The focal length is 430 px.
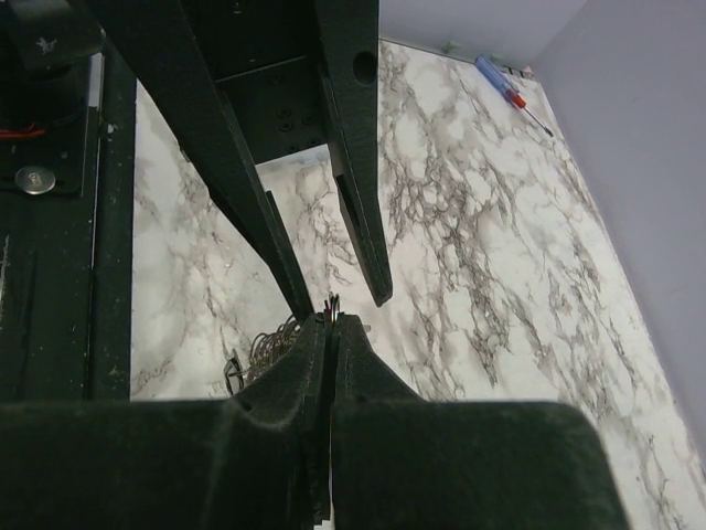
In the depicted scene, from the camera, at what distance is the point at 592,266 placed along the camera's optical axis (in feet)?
2.196

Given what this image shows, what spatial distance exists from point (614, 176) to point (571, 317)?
28.6 centimetres

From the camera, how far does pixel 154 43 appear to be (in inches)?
4.42

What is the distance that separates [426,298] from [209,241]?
0.252 meters

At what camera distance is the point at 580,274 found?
0.650 meters

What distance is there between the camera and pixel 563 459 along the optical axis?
0.098ft

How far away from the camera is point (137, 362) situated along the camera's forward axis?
365mm

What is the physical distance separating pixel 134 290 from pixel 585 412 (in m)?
0.539

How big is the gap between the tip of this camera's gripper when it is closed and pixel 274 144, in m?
0.085

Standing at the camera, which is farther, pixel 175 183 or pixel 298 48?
pixel 175 183

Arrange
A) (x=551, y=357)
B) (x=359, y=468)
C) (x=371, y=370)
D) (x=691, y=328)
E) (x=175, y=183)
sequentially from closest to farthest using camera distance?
1. (x=359, y=468)
2. (x=371, y=370)
3. (x=175, y=183)
4. (x=551, y=357)
5. (x=691, y=328)

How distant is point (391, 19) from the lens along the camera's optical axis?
0.725 metres

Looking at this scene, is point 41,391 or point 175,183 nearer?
point 41,391

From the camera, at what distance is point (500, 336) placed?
1.758 feet

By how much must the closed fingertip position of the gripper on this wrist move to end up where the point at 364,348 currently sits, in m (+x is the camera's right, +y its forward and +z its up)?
(0.008, -0.042, 0.000)

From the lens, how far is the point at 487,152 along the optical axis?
26.65 inches

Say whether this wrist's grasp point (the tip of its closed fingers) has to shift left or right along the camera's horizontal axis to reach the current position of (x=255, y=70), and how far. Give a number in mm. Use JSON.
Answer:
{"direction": "left", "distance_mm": 29}

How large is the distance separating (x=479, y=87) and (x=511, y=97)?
0.209 ft

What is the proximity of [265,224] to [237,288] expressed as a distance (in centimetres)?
29.9

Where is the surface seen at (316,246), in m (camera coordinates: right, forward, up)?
(-0.045, 0.481, 0.024)

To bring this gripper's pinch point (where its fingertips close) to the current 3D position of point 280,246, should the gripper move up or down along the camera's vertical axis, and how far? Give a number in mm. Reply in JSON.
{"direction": "up", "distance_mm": 27}

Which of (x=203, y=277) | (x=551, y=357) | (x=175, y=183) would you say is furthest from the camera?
(x=551, y=357)

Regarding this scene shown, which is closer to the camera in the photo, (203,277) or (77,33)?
(77,33)

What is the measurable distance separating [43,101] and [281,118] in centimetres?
34.2

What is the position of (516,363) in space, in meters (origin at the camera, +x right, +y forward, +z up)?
(0.197, 0.528, -0.117)

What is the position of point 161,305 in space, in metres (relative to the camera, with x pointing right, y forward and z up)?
(-0.177, 0.392, -0.034)

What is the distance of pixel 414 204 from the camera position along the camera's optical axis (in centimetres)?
56.7
